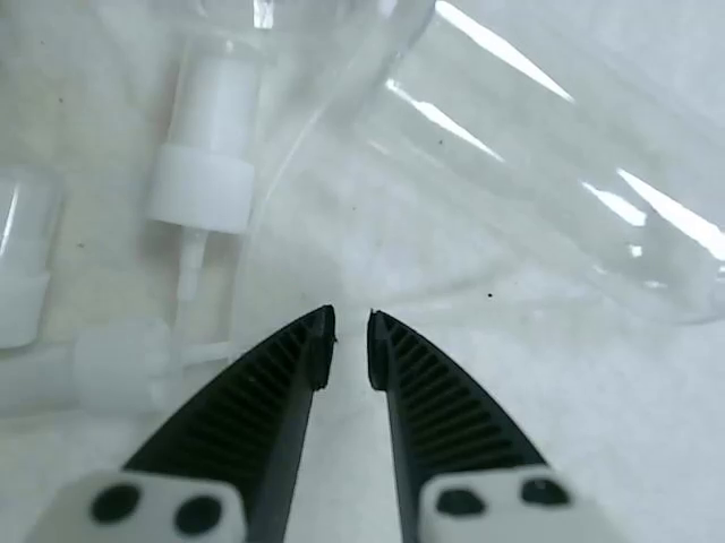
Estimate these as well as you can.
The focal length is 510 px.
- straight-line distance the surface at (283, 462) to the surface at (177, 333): 69 mm
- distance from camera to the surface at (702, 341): 160 mm
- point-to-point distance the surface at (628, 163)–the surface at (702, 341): 61 mm
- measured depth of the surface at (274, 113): 141 mm
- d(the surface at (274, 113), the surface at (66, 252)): 70 mm
